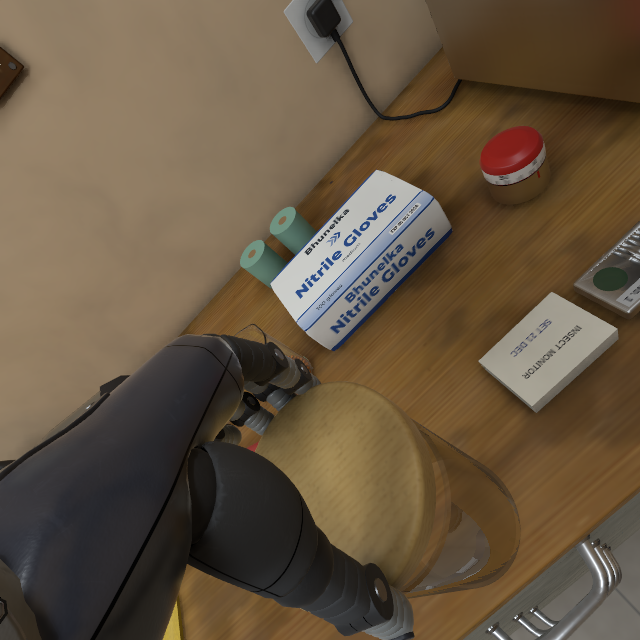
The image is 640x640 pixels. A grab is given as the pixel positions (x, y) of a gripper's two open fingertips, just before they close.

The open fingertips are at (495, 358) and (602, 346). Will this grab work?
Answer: No

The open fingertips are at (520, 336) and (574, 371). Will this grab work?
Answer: No

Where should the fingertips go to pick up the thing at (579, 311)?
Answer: [[508, 326], [589, 383]]

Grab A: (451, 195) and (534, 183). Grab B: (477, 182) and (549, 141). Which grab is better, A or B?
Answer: B

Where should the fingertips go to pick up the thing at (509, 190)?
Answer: [[475, 183], [558, 148]]

